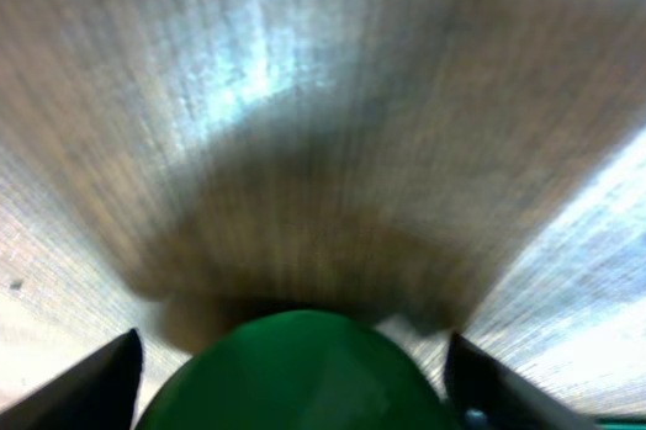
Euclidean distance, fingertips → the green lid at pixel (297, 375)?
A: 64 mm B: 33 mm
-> B
